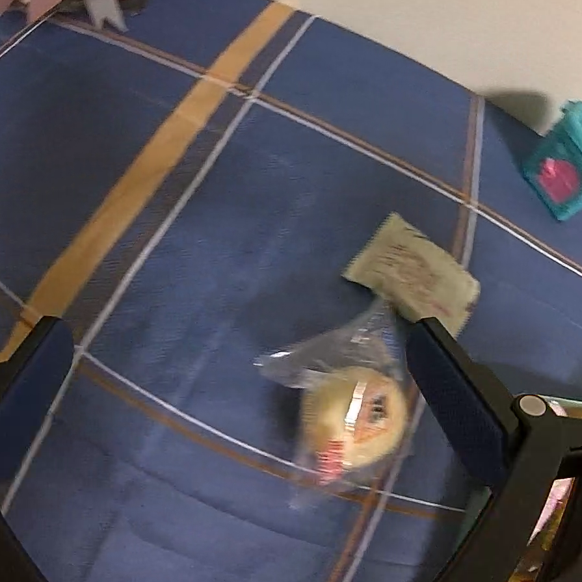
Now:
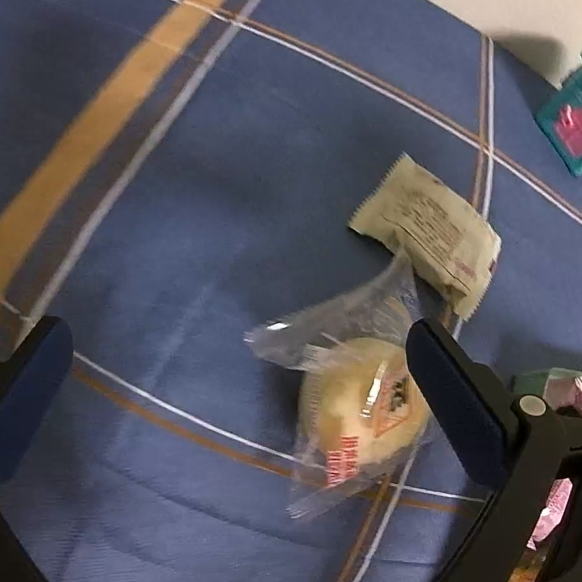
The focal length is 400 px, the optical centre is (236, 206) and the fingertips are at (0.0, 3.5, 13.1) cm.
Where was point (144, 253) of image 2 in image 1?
[172, 297]
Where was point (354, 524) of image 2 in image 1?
[344, 525]
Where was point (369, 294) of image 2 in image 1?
[355, 329]
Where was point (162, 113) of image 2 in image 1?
[188, 181]
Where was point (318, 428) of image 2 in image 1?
[311, 434]
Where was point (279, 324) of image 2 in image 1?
[282, 353]
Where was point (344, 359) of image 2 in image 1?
[334, 379]
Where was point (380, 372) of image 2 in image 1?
[361, 390]
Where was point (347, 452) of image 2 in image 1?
[334, 453]
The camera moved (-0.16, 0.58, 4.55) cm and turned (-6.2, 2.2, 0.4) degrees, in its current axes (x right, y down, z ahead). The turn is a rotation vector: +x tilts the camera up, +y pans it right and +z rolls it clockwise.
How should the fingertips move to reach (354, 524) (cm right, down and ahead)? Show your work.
Match in image 1: (344, 525)
Lens distortion: large, but it mostly cancels out here
Corrected for the turn = (344, 525) rotated by (6.2, -2.2, -0.4) degrees = (322, 457)
Disparity in y = 457 - 524 = -67 px
Pixels from centre = 457 - 206 = 251 px
Depth = (focal length * move down - pixels from centre * move ahead) / disparity = (400 * 0.58 - 251 * 4.55) / (-67) = (232 - 1142.05) / (-67) = -910.05 / (-67) = 13.6 cm
Right of the camera ~ 5.5 cm
Down from the camera ~ 14.8 cm
From the fingertips = (right, down, depth) - fingertips = (5.5, 14.8, 13.6) - (0.0, 3.5, 13.1) = (5.5, 11.3, 0.5) cm
Between the fingers? no
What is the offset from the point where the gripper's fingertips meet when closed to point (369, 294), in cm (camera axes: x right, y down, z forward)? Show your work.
Match in image 1: (355, 329)
Lens distortion: too large to triangulate
Depth ~ 15.2 cm
Right of the camera ~ 5.3 cm
Down from the camera ~ 3.5 cm
From the fingertips = (right, down, depth) - fingertips = (5.3, 3.5, 15.2) - (0.0, 3.5, 13.1) = (5.3, 0.0, 2.1) cm
Between the fingers? no
